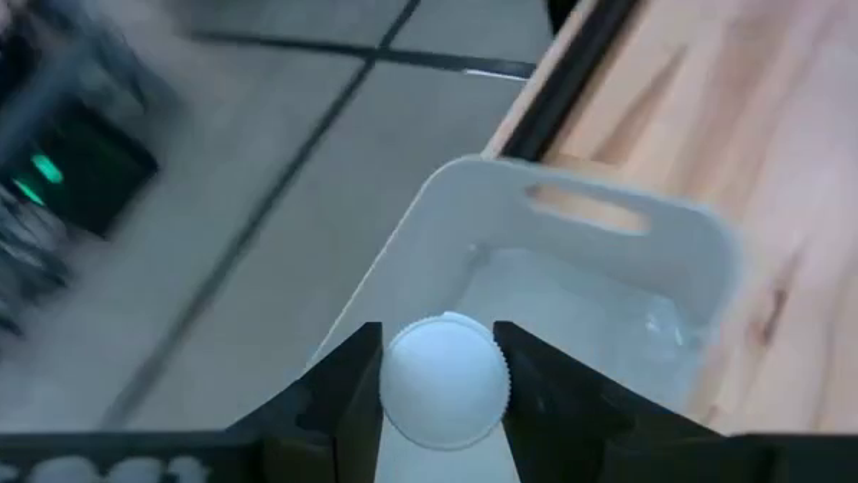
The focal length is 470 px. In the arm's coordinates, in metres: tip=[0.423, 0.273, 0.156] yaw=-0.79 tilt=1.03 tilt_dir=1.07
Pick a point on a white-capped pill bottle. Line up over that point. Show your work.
White-capped pill bottle: at (441, 383)
Spot straight below the gripper: (444, 344)
Error right in the picture ≈ 0.004 m
Error up in the picture ≈ -0.016 m
Picture right, in the arm's axes = (cos(yaw), sin(yaw)) = (cos(-0.79), sin(-0.79)) = (0.704, -0.710)
Picture up, in the arm's axes = (-sin(yaw), cos(yaw)) = (0.710, 0.704)
Move = error right · picture right + error up · picture up = 0.004 · (0.704, -0.710) + (-0.016) · (0.710, 0.704) = (-0.009, -0.014) m
Goal = tip + move = (0.423, 0.273) + (-0.009, -0.014) = (0.414, 0.259) m
Distance to move = √((-0.009)² + (-0.014)²) = 0.017 m
Lined up already (within 0.02 m)? 0.017 < 0.02, so yes
